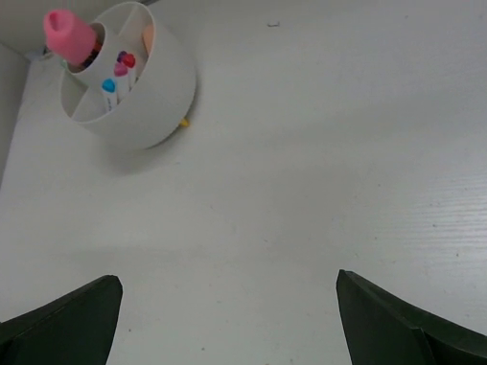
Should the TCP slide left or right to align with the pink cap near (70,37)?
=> left
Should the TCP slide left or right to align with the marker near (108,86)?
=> left
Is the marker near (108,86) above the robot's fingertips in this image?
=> yes
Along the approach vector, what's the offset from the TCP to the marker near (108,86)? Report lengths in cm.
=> 25.7
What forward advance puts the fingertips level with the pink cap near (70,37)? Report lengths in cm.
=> 29.8
